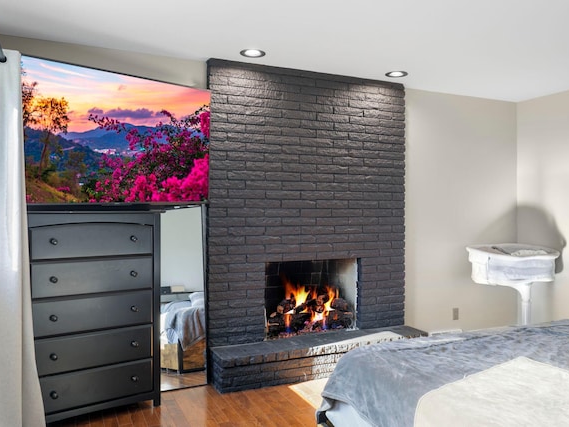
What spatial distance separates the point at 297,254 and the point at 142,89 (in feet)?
5.44

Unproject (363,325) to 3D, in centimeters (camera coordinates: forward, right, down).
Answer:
(423, 66, 94)

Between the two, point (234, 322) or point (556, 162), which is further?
point (556, 162)

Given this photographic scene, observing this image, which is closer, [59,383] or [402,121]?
[59,383]

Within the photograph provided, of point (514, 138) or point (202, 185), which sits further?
point (514, 138)

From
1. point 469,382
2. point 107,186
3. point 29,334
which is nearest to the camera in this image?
point 469,382

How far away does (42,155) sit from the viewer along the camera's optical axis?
10.0ft

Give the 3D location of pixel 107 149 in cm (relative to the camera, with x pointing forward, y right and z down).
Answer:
(329, -115, -41)

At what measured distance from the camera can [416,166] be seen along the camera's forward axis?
4.49 m

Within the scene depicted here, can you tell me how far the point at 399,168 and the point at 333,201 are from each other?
28.2 inches

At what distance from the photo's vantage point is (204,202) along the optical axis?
11.8ft

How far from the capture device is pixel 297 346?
12.1ft

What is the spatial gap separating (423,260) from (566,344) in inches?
86.8

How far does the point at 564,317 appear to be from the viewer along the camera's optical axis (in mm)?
4510

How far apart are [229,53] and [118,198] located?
4.11 feet

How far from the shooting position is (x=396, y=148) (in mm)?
4332

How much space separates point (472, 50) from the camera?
11.1 ft

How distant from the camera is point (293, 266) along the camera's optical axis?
4.12m

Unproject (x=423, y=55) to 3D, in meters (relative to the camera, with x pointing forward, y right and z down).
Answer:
(3.50, 0.97, -1.10)

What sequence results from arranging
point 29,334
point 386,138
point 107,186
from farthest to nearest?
point 386,138 → point 107,186 → point 29,334

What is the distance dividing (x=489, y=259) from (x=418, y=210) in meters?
0.73

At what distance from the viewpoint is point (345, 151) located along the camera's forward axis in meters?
4.12

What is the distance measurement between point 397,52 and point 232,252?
6.02 ft
